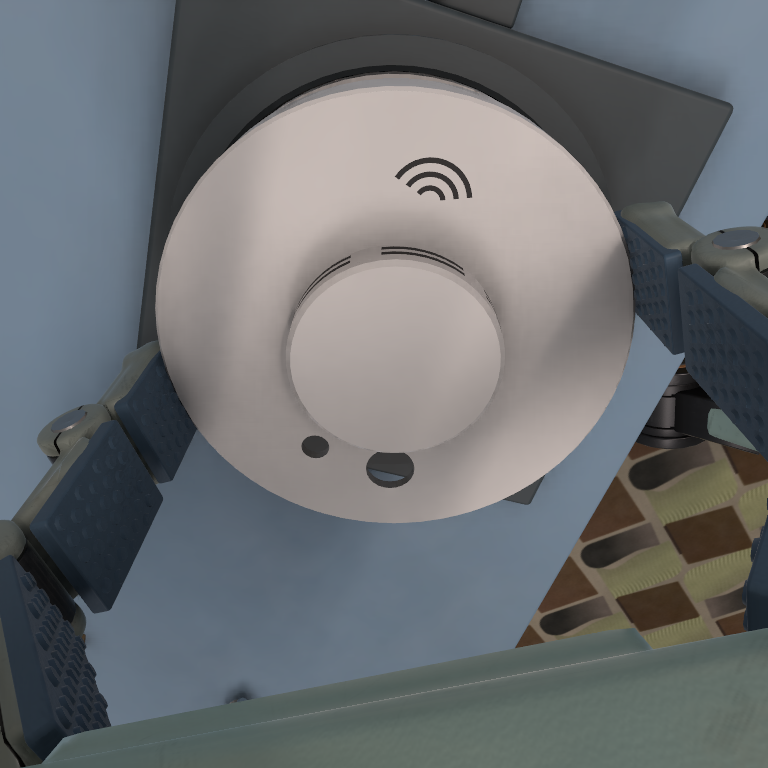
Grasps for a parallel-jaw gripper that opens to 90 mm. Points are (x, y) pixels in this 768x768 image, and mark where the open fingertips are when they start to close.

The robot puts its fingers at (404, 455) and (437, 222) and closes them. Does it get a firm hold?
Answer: Yes

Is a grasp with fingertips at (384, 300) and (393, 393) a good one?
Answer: No

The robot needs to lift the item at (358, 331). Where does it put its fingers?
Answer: [[325, 217], [455, 453]]

